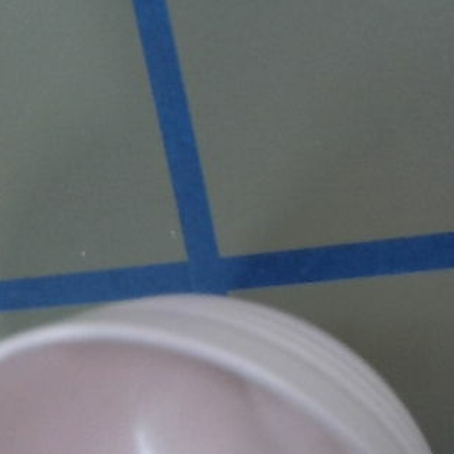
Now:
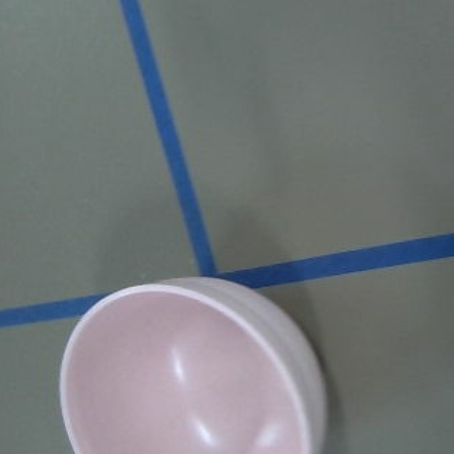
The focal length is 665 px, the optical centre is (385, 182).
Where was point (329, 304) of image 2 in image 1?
[412, 317]
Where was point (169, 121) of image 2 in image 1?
out of view
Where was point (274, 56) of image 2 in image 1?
out of view
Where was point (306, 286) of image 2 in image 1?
[379, 283]
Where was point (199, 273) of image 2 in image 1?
[186, 255]
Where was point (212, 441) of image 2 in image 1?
out of view
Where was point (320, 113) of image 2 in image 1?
out of view
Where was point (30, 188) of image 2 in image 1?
out of view
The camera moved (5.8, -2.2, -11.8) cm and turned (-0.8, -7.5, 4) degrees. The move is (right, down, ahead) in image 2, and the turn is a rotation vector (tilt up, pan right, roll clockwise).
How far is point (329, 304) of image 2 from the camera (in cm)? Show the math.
Match in image 1: (412, 317)
Lens distortion: small
With the camera's turn undone = (412, 317) rotated by (0.8, 7.5, -4) degrees = (509, 304)
Shift in x = 509 - 329 = 180 px
Pixels from centre = 509 - 385 = 124 px
Depth = (focal length * move right - pixels from centre * move ahead) / shift = (665 * 5.8 - 124 * (-11.8)) / 180 = (3857 - (-1463.2)) / 180 = 5320.2 / 180 = 29.6 cm
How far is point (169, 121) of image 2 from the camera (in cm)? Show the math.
Match in image 1: out of view, so can't triangulate
Depth by eye ~ 30.7 cm
